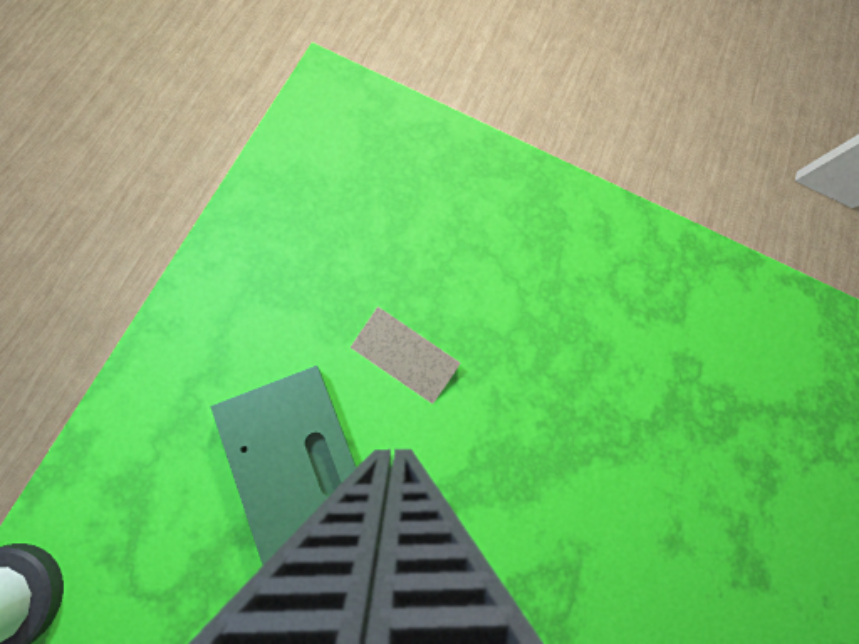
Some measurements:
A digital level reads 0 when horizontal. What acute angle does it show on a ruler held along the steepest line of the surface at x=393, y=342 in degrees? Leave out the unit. 17
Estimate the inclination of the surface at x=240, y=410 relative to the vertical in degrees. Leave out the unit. 90
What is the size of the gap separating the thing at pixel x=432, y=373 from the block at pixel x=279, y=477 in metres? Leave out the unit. 0.039
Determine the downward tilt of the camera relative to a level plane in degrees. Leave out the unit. 74
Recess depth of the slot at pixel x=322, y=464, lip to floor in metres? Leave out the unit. 0.013
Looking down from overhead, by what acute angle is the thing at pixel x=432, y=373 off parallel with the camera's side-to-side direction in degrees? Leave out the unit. 33
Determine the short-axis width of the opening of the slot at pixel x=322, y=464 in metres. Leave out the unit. 0.020
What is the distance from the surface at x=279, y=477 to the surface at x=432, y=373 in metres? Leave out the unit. 0.183
